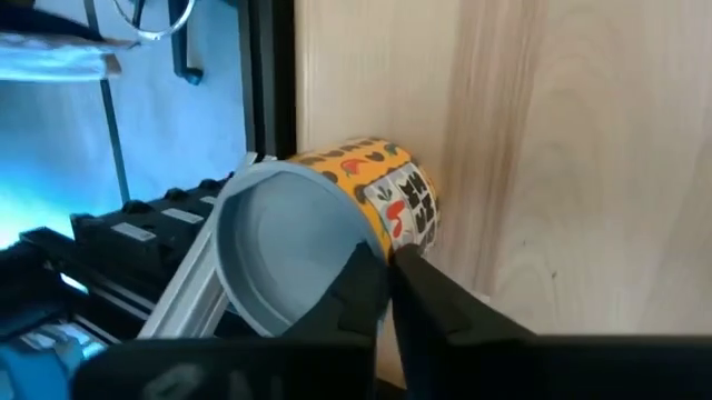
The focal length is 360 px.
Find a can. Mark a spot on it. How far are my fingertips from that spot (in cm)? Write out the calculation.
Where the fingertips would meet: pixel (390, 259), depth: about 10.9 cm
Can: pixel (275, 200), depth: about 11.1 cm
Ahead = object depth - fingertip depth = 11.1 - 10.9 = 0.2 cm
Right of the fingertips: about -3.5 cm
Down from the fingertips: about -1.8 cm
Total distance = sqrt(ahead^2 + right^2 + down^2) = sqrt(0.2^2 + (-3.5)^2 + (-1.8)^2) = 3.9 cm
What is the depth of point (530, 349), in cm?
4.1
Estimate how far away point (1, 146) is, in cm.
170.0
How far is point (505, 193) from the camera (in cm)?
11.9
